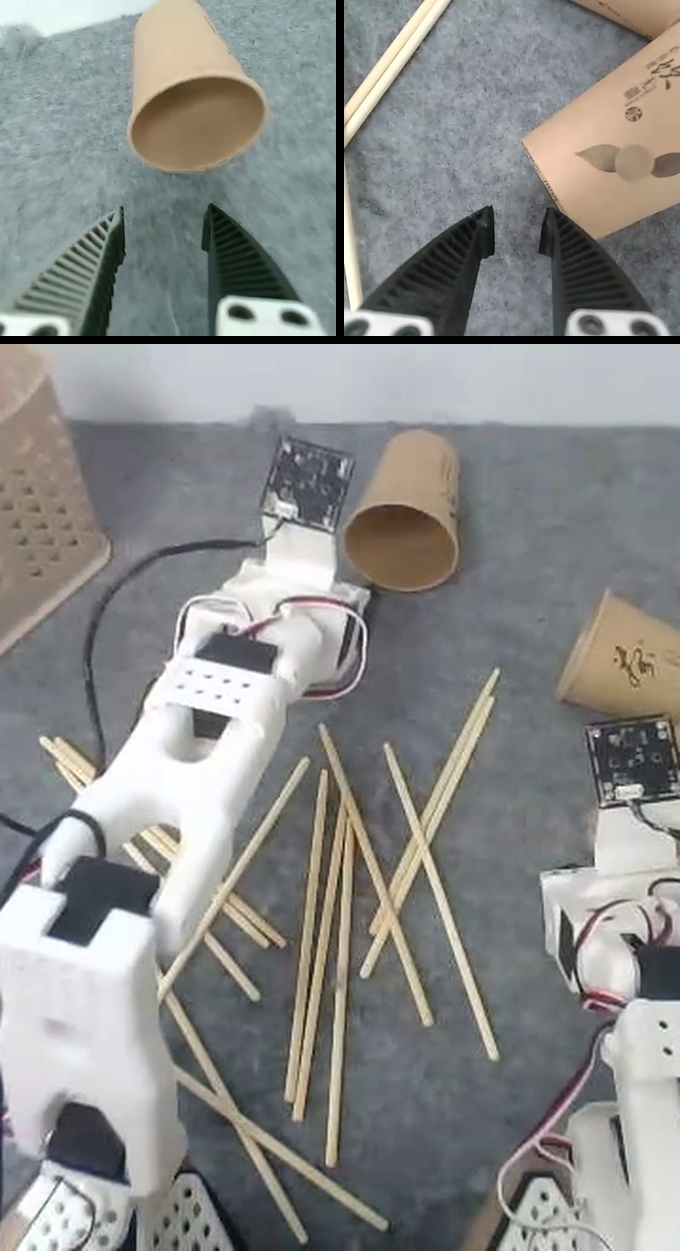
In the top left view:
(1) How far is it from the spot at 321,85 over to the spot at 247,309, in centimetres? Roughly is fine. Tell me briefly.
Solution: The 3D distance between the spot at 321,85 and the spot at 247,309 comes to 17 centimetres.
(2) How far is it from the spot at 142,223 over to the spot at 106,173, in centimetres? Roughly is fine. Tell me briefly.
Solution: The 3D distance between the spot at 142,223 and the spot at 106,173 comes to 4 centimetres.
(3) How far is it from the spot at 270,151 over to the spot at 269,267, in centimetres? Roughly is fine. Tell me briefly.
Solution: The 3D distance between the spot at 270,151 and the spot at 269,267 comes to 10 centimetres.
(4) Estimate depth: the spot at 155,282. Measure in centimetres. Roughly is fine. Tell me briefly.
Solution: From the viewpoint of this photo, the spot at 155,282 is 16 centimetres away.
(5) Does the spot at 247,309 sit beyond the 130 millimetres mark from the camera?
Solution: No.
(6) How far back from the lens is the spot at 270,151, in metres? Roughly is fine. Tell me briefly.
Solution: The distance between the lens and the spot at 270,151 is 0.18 metres.
